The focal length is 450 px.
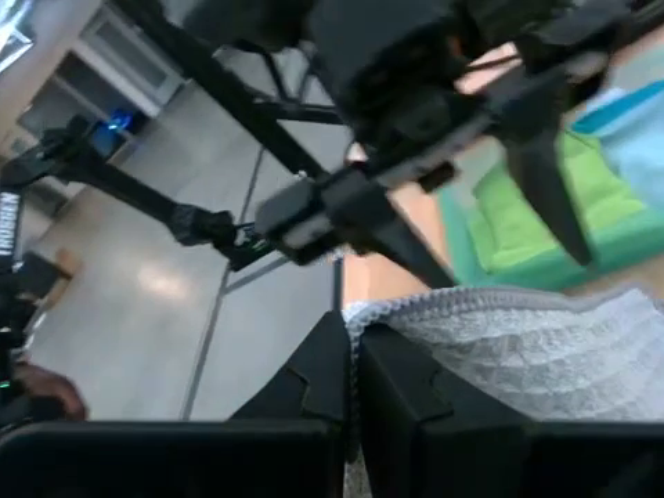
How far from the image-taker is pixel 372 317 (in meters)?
0.099

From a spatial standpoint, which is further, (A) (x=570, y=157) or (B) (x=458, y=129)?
(A) (x=570, y=157)

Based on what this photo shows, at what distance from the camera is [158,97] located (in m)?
5.661

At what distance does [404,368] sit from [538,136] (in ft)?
0.531

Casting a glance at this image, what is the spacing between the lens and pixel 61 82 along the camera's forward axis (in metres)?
5.098

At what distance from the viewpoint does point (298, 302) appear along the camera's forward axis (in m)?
2.229

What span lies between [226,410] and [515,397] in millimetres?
2186

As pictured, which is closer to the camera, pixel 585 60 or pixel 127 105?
pixel 585 60

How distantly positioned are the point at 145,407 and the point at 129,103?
4288 millimetres

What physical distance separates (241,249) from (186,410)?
5.849ft

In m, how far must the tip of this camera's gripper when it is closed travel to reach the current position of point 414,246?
0.099

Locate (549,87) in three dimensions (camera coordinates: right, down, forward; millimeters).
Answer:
(91, -68, 196)

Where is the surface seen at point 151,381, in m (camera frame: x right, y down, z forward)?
(-1.140, 0.833, 2.738)

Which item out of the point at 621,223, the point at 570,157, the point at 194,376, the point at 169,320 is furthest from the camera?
the point at 169,320

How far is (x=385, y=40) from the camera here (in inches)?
6.79

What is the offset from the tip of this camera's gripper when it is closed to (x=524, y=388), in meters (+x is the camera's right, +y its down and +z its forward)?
(0.047, 0.016, 0.008)

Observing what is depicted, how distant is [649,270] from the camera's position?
0.397 meters

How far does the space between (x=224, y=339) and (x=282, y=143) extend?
198.7cm

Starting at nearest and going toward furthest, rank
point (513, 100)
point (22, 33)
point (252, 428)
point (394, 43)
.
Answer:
point (252, 428), point (394, 43), point (513, 100), point (22, 33)

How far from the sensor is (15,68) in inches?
191.02

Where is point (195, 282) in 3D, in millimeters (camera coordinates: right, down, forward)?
(-979, 243, 3148)

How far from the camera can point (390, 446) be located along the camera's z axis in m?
0.072

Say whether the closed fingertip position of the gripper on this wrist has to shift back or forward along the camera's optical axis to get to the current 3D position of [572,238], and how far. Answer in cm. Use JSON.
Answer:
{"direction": "forward", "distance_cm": 8.1}

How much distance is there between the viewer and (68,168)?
2.152ft

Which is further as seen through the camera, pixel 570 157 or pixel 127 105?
pixel 127 105

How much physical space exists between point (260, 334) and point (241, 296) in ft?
1.411

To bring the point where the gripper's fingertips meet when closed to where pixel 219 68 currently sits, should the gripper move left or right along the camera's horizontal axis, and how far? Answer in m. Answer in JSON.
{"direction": "left", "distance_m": 0.155}
